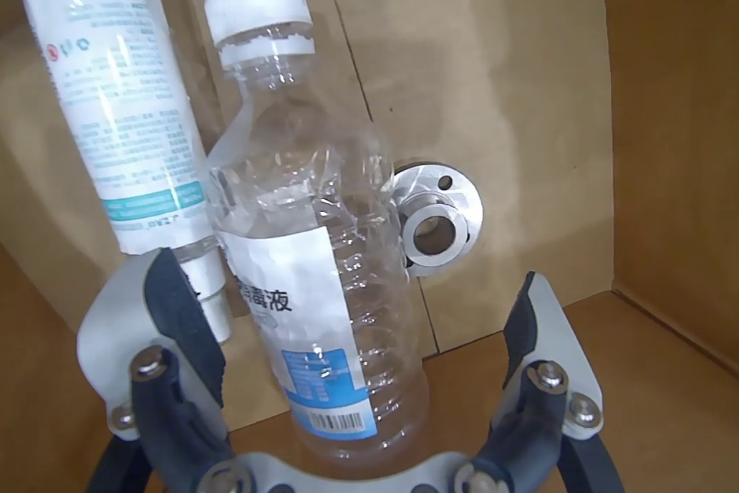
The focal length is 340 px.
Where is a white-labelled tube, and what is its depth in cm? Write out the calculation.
Position in the image: (119, 114)
Endpoints: (87, 170), (197, 129)
Size in the image = √((197 − 87)² + (170 − 129)²) = 117 px
Physical size ≈ 4.3 cm
Depth = focal length × physical size ÷ size in the image = 340 × 4.3 ÷ 117 = 12.5 cm
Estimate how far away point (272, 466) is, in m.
0.062
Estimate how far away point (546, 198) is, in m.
0.167
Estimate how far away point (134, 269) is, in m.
0.093
